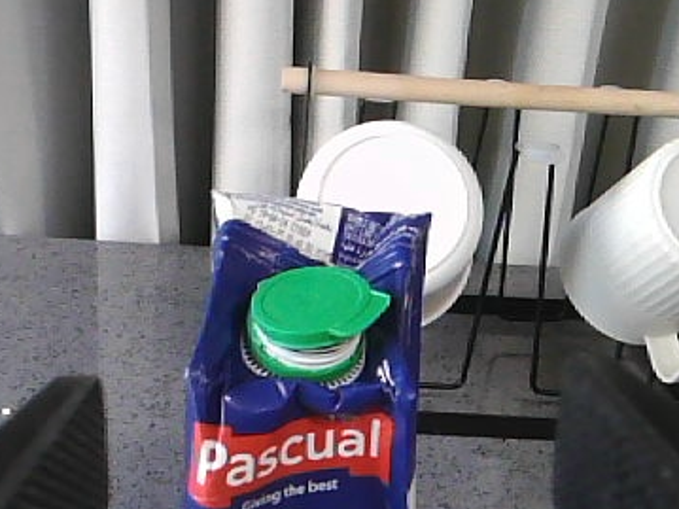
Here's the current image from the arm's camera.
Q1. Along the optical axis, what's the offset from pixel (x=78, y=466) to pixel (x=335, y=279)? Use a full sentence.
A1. The depth of pixel (x=335, y=279) exceeds that of pixel (x=78, y=466) by 13.5 centimeters.

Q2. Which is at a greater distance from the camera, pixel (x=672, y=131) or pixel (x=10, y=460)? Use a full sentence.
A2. Comparing how far pixel (x=672, y=131) and pixel (x=10, y=460) are from the camera, the farther is pixel (x=672, y=131).

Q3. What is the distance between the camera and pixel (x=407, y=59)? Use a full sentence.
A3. From the lens, pixel (x=407, y=59) is about 60.8 centimeters away.

